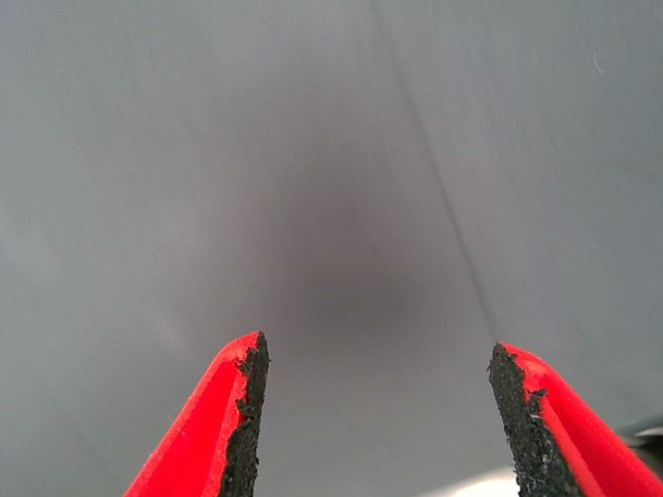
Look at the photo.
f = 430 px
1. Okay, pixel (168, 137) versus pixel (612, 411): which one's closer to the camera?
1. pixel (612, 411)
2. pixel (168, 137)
2
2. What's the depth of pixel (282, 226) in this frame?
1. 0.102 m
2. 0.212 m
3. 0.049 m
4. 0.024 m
2
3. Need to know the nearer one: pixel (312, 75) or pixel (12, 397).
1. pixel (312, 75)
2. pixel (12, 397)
1
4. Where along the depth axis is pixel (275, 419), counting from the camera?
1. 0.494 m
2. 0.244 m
2
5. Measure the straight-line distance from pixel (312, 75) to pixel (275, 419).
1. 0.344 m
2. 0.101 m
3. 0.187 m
3
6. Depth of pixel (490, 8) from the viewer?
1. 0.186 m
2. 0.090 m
1
